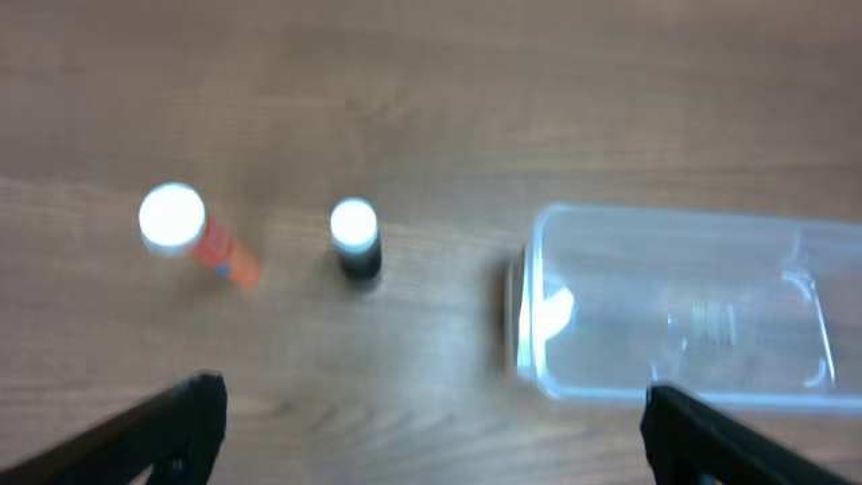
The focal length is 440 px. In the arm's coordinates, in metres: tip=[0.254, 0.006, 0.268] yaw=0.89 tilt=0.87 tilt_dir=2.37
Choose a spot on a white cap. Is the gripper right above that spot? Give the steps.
White cap: at (171, 216)
Where the gripper would land: (394, 421)
Offset right in the picture ~ -0.134 m
Offset up in the picture ~ 0.104 m
Picture right, in the arm's axes = (cos(yaw), sin(yaw)) = (cos(0.89), sin(0.89)) = (0.629, 0.777)
Picture up, in the arm's axes = (-sin(yaw), cos(yaw)) = (-0.777, 0.629)
Move = offset right * picture right + offset up * picture up = -0.134 * (0.629, 0.777) + 0.104 * (-0.777, 0.629) = (-0.165, -0.039) m
Target = tip + move = (0.254, 0.006) + (-0.165, -0.039) = (0.089, -0.033) m
Length of the move = sqrt((-0.165)**2 + (-0.039)**2) = 0.170 m
Lined up (within 0.02 m)? 0.170 >= 0.02, so no
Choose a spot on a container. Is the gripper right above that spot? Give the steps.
Container: at (698, 301)
Where the gripper would land: (394, 421)
Offset right in the picture ~ 0.275 m
Offset up in the picture ~ 0.105 m
Picture right, in the arm's axes = (cos(yaw), sin(yaw)) = (cos(0.89), sin(0.89)) = (0.629, 0.777)
Picture up, in the arm's axes = (-sin(yaw), cos(yaw)) = (-0.777, 0.629)
Move = offset right * picture right + offset up * picture up = 0.275 * (0.629, 0.777) + 0.105 * (-0.777, 0.629) = (0.091, 0.280) m
Target = tip + move = (0.254, 0.006) + (0.091, 0.280) = (0.345, 0.286) m
Length of the move = sqrt(0.091**2 + 0.280**2) = 0.294 m
Lined up (within 0.02 m)? 0.294 >= 0.02, so no
